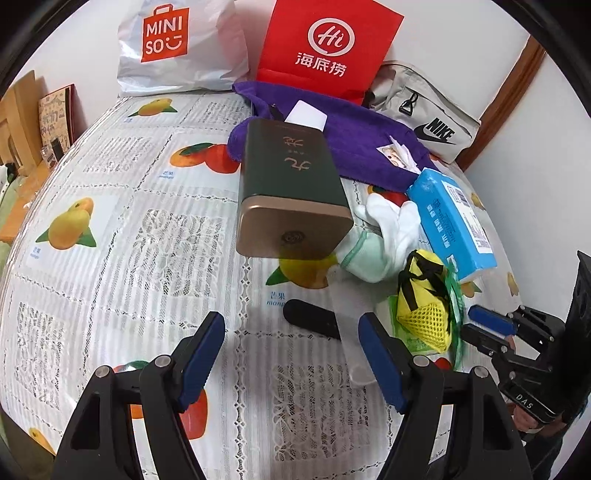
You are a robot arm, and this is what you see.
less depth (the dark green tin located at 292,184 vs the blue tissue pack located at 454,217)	dark green tin
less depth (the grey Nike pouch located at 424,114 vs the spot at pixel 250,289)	spot at pixel 250,289
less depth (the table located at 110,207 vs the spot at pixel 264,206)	spot at pixel 264,206
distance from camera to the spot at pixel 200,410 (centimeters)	11.7
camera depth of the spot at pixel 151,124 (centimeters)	23.5
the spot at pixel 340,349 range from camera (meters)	0.167
